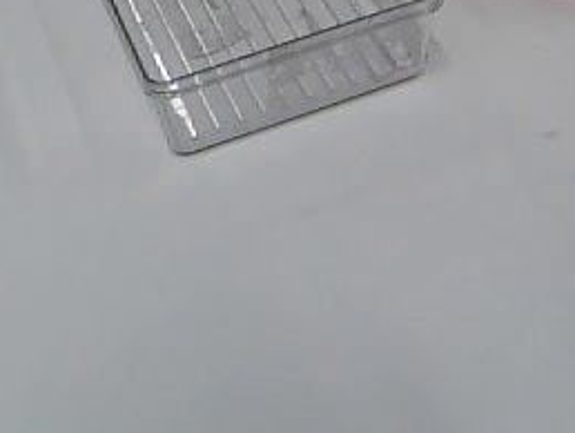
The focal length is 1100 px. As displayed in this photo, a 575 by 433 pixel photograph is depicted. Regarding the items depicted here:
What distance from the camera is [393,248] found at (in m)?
0.437

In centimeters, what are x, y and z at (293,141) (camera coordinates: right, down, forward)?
(0.2, -3.2, 47.5)

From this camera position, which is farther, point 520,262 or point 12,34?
point 12,34

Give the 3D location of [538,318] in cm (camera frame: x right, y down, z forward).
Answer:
(9.4, 3.8, 41.4)

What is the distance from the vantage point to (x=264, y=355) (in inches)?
16.16

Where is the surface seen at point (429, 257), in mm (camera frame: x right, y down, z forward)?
(56, 16, 433)

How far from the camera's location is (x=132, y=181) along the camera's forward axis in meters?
0.466

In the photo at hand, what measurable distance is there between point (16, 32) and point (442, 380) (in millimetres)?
269

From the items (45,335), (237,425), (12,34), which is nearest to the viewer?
(237,425)

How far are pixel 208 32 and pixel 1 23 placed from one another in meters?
0.102

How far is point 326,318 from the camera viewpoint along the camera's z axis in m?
0.419

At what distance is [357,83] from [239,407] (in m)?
0.159

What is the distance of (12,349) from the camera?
1.374ft

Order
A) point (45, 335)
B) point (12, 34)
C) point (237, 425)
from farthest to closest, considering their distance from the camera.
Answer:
point (12, 34), point (45, 335), point (237, 425)

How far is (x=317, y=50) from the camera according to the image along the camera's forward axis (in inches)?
17.73

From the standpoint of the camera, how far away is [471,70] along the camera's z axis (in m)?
0.495

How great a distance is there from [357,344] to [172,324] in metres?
0.071

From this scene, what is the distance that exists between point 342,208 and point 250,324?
0.065 m

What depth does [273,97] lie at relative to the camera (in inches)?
18.44

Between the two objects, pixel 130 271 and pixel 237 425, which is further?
pixel 130 271

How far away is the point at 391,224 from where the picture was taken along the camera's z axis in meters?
0.444
